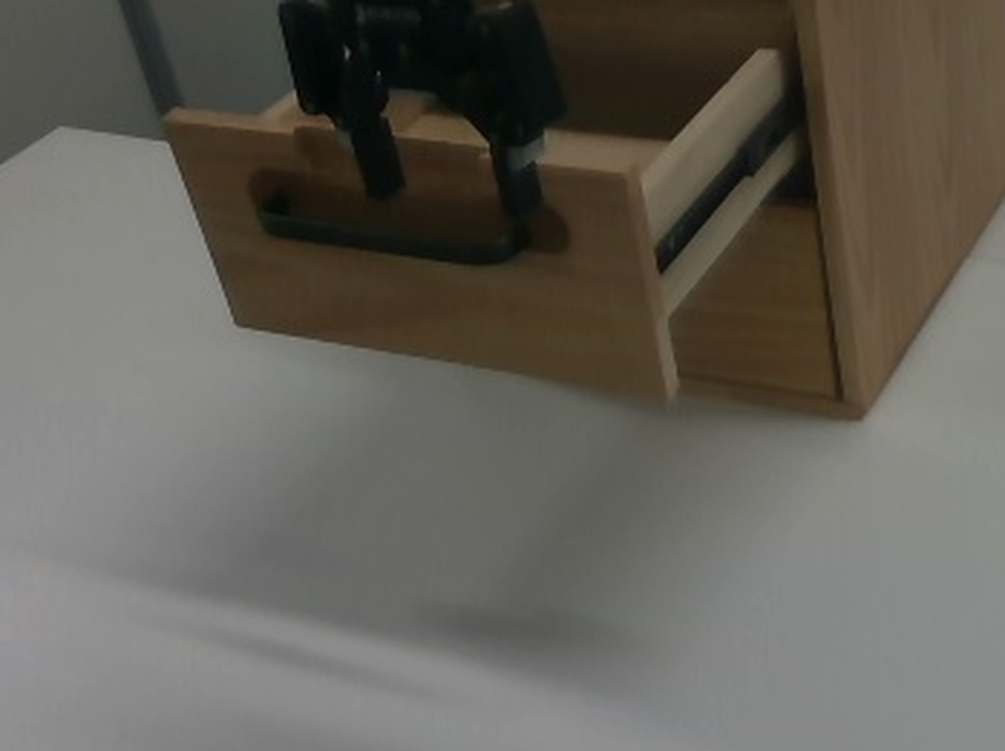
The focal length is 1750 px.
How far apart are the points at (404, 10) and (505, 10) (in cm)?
5.2
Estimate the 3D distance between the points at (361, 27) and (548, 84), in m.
0.097
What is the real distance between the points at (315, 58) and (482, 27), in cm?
12.2
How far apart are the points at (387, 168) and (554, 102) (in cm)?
12.3
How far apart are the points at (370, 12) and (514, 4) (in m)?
0.076
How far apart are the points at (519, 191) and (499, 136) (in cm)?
3.1
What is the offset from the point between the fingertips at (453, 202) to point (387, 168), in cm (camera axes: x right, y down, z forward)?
-3.6, -1.9, 1.8
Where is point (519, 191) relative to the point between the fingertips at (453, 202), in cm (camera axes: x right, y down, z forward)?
3.8, -0.3, -3.9
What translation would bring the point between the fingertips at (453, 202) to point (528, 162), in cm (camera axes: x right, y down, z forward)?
4.2, -1.6, -4.2
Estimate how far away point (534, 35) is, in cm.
78.7
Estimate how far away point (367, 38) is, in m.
0.809
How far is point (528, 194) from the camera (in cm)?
81.8
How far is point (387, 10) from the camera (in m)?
0.801
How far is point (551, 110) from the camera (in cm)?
79.8
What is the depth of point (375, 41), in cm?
81.1
